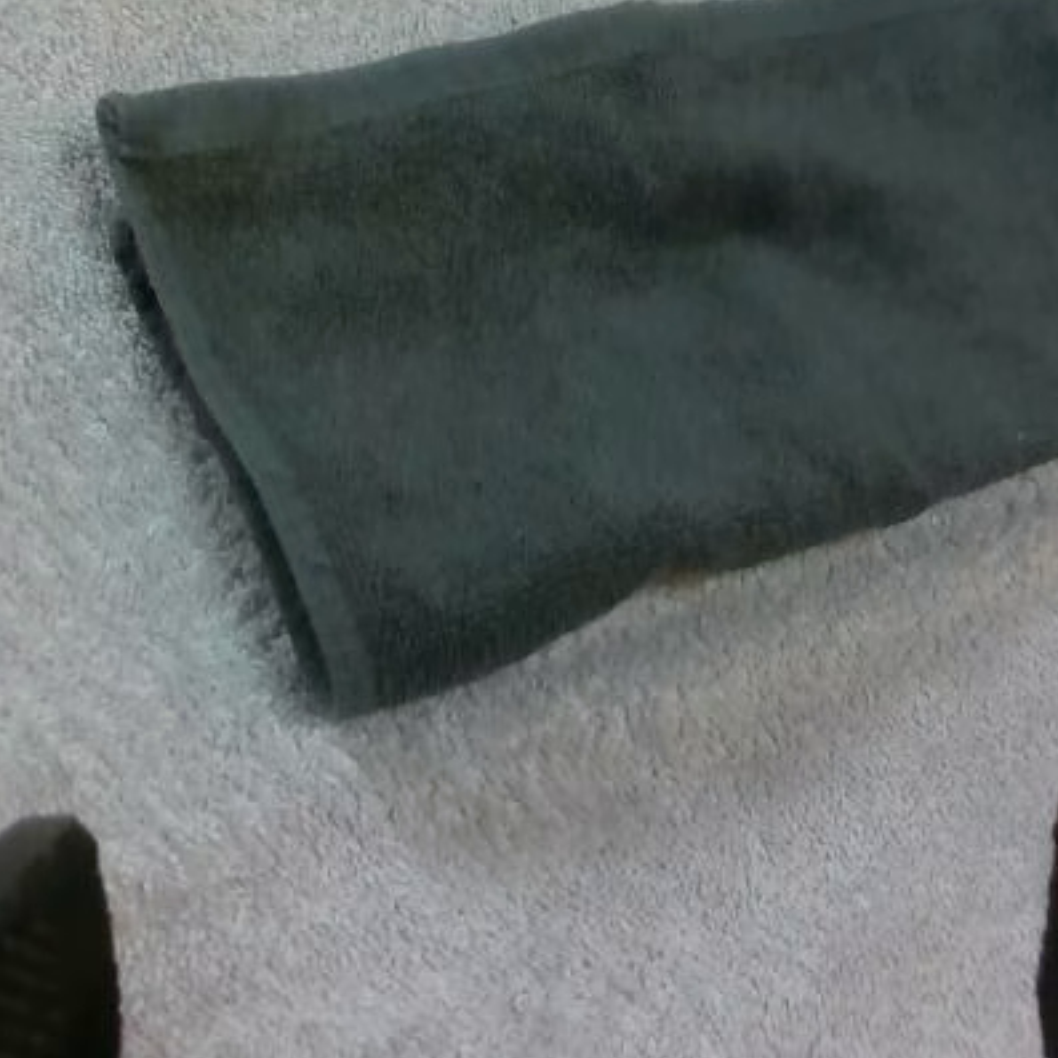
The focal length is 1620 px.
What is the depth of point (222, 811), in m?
0.32
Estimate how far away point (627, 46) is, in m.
0.40
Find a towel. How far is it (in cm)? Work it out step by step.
Pixel: (582, 307)
Edge pixels: (609, 9), (805, 544)
Size in the image = √((805 − 609)² + (544 − 9)²) = 570 px
Physical size ≈ 14.2 cm
Depth = focal length × physical size ÷ size in the image = 1620 × 14.2 ÷ 570 = 40.4 cm
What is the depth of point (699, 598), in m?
0.37
